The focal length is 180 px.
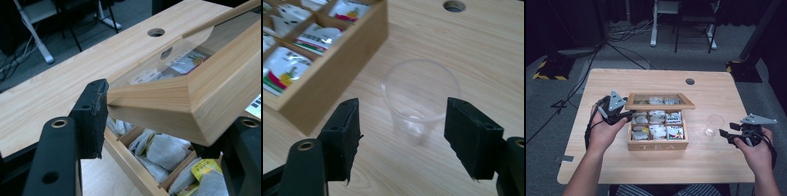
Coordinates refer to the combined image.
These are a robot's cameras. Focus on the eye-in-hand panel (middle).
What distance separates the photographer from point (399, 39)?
1.113 ft

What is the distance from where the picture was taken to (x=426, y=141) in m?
0.236

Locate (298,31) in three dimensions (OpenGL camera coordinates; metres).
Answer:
(-0.134, 0.094, -0.244)

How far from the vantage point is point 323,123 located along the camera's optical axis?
24.7 centimetres

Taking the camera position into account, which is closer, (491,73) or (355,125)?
(355,125)

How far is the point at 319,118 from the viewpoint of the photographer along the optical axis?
24.4cm

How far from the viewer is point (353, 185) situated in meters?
0.203

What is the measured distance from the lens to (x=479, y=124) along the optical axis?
0.236ft

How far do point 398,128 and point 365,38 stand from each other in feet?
0.469

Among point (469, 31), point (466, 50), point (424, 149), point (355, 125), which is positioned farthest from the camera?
point (469, 31)

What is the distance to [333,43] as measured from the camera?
0.732ft

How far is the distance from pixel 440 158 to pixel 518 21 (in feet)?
1.103

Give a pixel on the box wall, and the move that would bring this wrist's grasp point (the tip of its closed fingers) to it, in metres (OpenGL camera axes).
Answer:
(337,77), offset (-0.082, 0.035, -0.130)

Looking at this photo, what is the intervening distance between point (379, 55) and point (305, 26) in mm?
124

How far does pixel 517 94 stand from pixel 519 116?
39 millimetres

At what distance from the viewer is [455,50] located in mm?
324

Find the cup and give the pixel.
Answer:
(421, 94)

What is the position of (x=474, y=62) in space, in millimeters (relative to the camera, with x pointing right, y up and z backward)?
(140, 61, -310)

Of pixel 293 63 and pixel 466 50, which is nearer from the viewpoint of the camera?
pixel 293 63
